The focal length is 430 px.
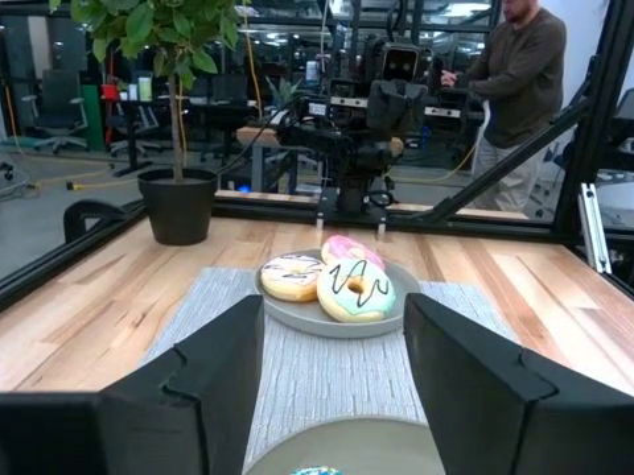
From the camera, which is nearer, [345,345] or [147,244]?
[345,345]

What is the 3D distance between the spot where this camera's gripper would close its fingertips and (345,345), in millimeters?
325

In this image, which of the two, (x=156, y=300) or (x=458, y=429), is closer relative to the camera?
(x=458, y=429)

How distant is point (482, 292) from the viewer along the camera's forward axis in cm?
54.9

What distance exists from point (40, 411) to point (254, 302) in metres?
0.066

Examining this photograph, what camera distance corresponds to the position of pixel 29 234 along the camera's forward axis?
2.836 metres

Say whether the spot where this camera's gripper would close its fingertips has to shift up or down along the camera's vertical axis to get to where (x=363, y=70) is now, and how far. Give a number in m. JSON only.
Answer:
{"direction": "up", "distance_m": 0.260}

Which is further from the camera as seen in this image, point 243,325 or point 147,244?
point 147,244

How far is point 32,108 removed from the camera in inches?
169.55

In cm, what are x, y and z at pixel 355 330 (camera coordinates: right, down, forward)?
(3.7, 9.1, 41.9)

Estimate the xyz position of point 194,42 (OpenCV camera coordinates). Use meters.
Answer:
(-0.152, -0.242, 0.525)

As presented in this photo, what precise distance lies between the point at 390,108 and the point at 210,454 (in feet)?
1.720

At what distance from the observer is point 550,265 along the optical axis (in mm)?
646

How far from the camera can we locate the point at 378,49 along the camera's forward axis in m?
0.602

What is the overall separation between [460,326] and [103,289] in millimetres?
496

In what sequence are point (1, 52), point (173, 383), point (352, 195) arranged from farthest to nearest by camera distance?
point (1, 52)
point (352, 195)
point (173, 383)

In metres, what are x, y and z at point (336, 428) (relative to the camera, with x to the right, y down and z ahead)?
(0.013, 0.131, 0.292)

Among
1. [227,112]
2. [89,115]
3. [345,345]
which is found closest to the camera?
[345,345]

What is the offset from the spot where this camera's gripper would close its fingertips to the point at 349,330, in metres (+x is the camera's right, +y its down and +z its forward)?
(0.025, 0.070, 0.308)

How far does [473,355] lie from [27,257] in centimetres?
298.6

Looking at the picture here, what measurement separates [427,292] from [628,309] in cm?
24.0

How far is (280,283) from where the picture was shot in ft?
1.574

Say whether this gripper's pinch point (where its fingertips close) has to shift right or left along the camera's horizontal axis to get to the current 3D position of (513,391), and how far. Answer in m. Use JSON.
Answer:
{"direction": "right", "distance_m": 0.022}

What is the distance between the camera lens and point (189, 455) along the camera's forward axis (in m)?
0.056

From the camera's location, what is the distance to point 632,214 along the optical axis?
3168 millimetres

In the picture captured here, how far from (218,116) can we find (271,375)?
350.7cm

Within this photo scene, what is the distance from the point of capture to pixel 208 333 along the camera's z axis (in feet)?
0.263
